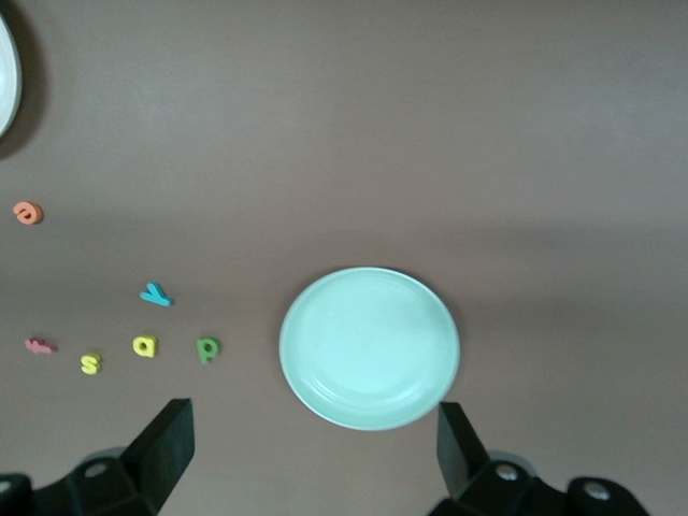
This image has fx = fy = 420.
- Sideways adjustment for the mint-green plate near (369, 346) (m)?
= right 0.04
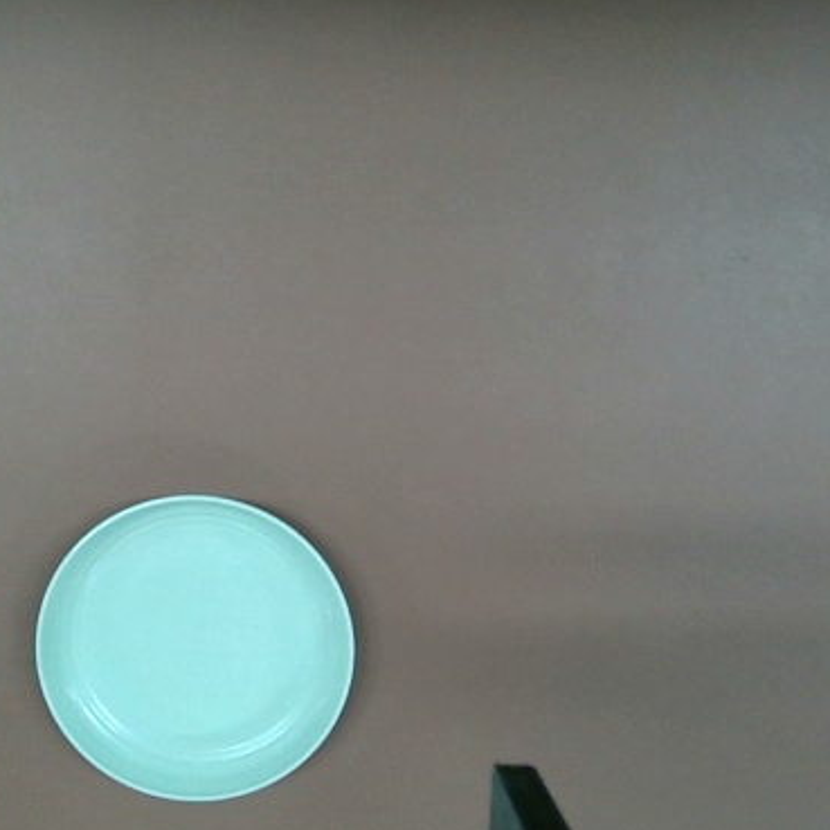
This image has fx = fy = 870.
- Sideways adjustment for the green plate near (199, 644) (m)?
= left 0.05
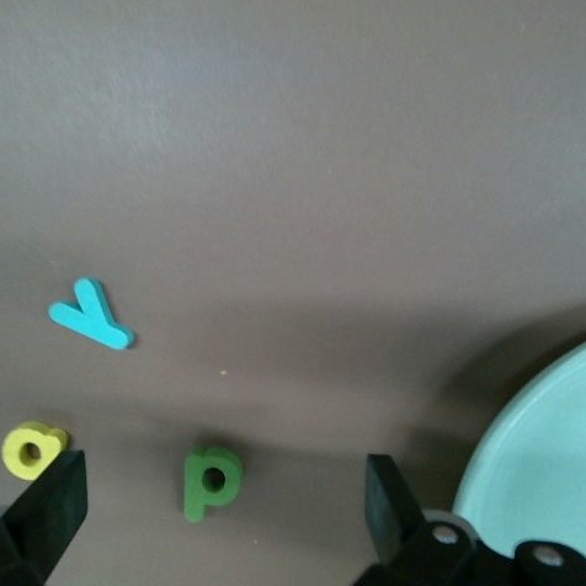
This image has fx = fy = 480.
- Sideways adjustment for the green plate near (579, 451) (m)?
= right 0.14
